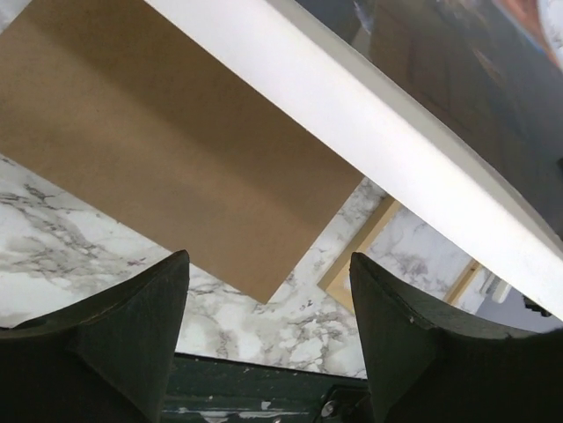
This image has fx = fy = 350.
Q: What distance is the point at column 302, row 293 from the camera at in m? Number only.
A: 0.411
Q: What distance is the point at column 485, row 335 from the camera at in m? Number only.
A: 0.061
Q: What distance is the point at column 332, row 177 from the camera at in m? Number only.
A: 0.367
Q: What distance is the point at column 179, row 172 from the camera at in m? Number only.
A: 0.274
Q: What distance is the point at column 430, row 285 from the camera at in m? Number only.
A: 0.588
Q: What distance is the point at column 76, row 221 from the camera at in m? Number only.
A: 0.246
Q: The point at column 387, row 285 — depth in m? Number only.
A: 0.104
